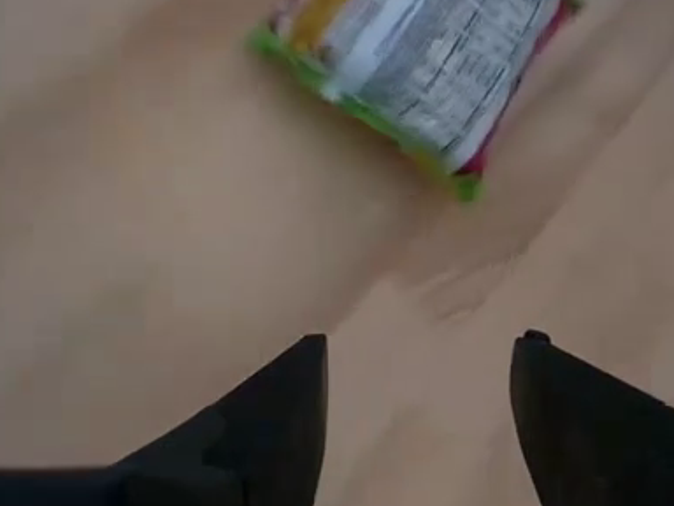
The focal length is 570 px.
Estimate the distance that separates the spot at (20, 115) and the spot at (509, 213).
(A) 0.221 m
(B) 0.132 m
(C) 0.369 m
(A) 0.221 m
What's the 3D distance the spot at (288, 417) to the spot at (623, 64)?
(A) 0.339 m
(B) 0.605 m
(A) 0.339 m
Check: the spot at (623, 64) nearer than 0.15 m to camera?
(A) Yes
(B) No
(B) No
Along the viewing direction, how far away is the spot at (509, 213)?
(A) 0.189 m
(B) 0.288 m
(B) 0.288 m
